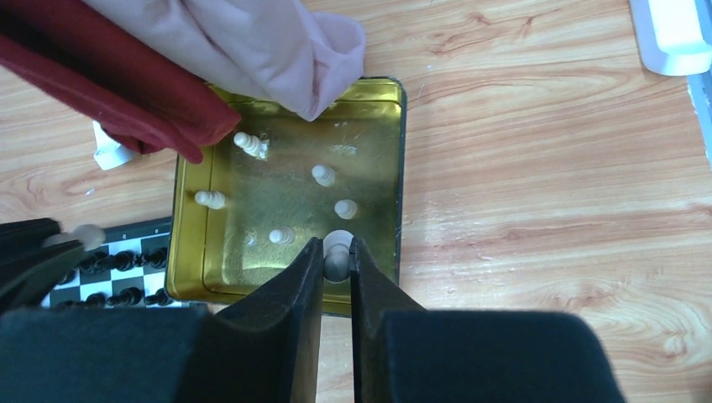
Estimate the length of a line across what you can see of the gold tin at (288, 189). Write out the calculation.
Real size: about 17.6 cm
Edge pixels: (175, 185), (401, 194)
Size in pixels = sqrt((401 - 175)^2 + (194 - 185)^2) = 226 px
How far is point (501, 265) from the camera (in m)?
0.28
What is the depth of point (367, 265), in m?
0.11
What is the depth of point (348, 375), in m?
0.29
